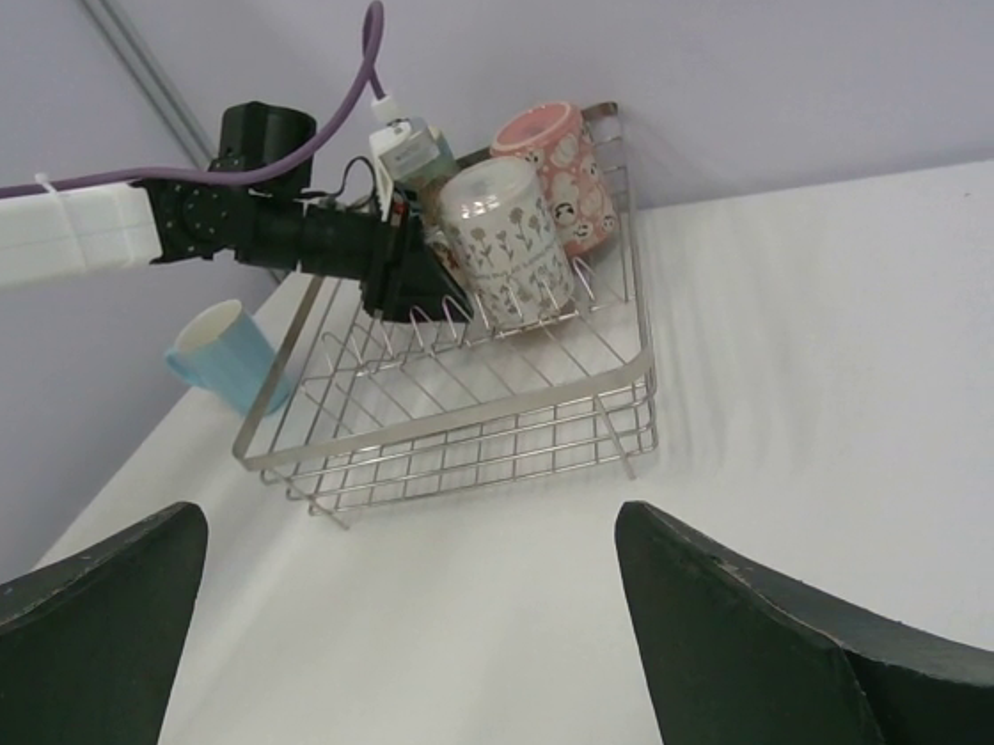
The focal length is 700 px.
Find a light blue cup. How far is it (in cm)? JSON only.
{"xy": [222, 353], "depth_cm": 69.8}
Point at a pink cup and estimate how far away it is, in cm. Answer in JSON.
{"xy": [551, 135], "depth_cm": 58.3}
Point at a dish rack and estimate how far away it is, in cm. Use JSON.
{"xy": [435, 378], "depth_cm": 65.8}
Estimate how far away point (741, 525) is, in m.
0.413
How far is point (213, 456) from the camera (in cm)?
74.6
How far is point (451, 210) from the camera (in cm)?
56.1
